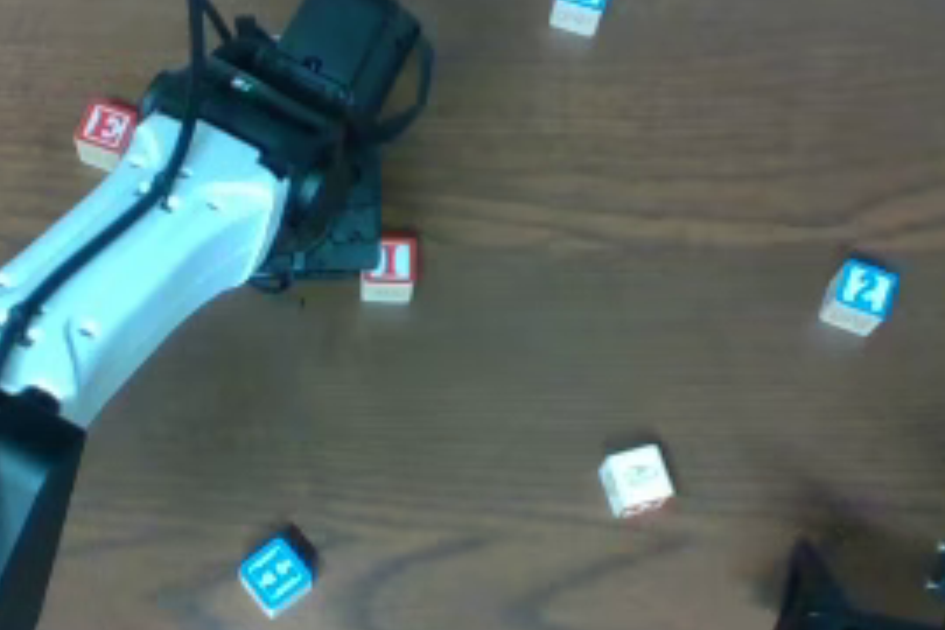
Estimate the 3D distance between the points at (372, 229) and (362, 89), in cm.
11.4
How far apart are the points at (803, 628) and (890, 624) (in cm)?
3.9
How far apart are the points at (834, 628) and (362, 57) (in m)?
0.337
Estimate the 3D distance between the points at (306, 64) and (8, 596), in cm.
30.6
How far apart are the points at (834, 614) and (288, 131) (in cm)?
33.3
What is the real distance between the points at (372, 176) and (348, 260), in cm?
4.6
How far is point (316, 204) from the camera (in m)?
0.666
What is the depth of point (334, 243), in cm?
82.9
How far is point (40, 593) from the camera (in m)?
0.535
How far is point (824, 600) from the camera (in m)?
0.731
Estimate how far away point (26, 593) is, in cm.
51.8
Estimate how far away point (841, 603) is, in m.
0.732
